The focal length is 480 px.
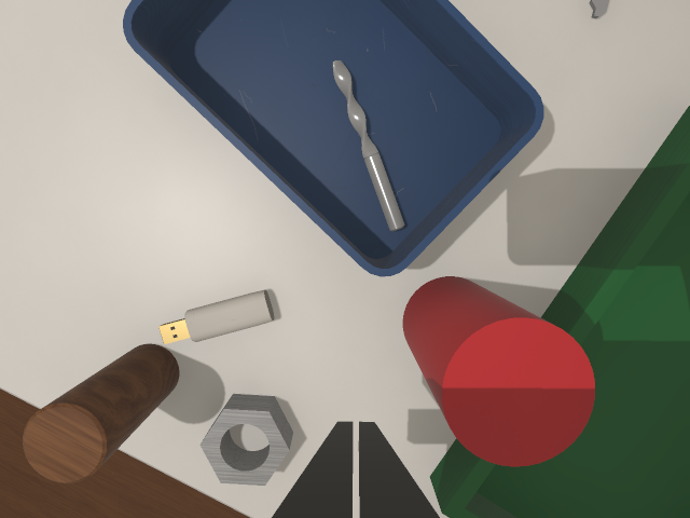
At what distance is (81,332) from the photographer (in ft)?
0.693

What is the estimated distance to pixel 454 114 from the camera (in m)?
0.201

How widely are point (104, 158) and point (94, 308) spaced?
0.065 m

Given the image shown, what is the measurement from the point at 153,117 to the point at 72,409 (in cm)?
12.0

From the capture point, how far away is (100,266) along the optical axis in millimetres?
209

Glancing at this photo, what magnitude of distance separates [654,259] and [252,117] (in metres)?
0.181

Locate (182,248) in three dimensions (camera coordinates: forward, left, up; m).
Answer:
(0.208, 0.070, 0.004)

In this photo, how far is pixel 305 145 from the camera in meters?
0.201

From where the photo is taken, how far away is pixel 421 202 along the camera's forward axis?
8.03 inches

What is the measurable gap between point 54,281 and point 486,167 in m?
0.186

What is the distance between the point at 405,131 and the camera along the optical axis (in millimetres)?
201

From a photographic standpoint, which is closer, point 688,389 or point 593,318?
point 593,318

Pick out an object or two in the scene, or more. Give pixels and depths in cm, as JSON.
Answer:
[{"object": "nut", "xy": [239, 459], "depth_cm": 20.8}, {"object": "cylinder", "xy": [498, 372], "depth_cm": 12.9}, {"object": "plug", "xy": [220, 318], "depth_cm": 20.1}, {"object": "tray", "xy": [300, 112], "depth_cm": 20.0}]

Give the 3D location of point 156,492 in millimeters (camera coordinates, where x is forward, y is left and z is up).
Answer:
(948, 370, -459)

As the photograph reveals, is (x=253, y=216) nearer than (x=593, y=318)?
No

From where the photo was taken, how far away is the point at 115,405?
157 millimetres

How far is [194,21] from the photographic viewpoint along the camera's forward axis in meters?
0.195
